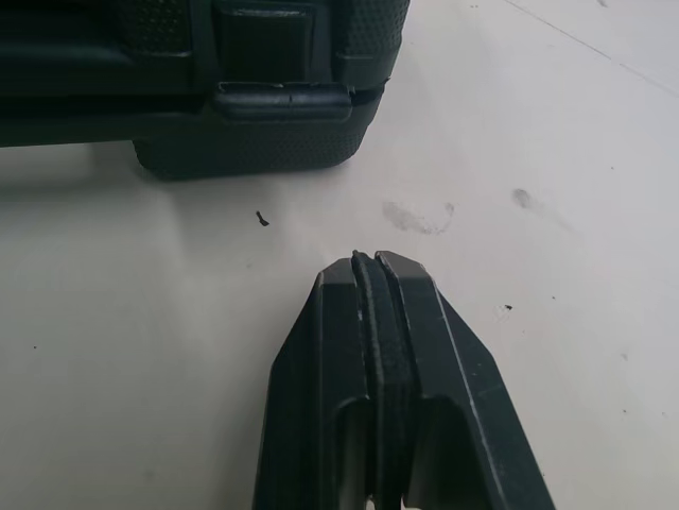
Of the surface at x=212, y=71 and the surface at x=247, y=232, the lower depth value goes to the surface at x=212, y=71.
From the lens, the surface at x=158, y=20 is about 7.6 cm away.
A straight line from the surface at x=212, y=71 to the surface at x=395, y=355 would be 6.8 cm long.
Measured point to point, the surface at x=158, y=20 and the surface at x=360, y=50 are 4.3 cm apart.
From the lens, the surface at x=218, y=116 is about 9.5 cm away.
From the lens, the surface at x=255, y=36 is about 8.5 cm away.
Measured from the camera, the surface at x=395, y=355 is 6.2 cm away.
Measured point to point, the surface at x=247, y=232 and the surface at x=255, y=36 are 5.4 cm apart.
